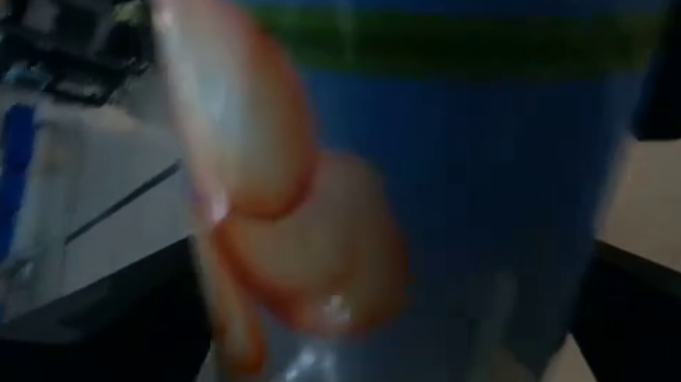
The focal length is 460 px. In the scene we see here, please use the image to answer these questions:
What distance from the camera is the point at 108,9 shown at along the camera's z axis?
9.867 ft

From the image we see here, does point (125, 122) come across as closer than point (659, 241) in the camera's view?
No

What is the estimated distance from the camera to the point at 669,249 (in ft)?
0.692

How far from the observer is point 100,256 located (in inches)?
129.06

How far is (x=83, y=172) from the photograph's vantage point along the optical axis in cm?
393.8

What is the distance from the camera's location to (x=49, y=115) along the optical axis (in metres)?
4.248

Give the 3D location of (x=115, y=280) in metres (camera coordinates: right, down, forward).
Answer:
(-0.036, 0.015, 0.076)

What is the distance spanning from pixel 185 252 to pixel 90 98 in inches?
161.86

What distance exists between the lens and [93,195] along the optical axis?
368.5cm

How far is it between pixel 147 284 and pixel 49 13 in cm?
367.9

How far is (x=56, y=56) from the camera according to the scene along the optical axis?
3200mm

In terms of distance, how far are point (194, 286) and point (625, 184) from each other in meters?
0.228

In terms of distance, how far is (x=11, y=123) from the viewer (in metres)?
3.884

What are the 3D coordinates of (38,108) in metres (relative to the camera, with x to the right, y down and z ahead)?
(-2.689, -0.739, 4.097)

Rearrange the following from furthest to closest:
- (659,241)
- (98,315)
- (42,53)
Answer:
(42,53)
(659,241)
(98,315)

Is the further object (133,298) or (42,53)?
(42,53)

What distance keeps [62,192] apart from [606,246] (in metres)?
4.656

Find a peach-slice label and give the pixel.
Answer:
(440, 167)
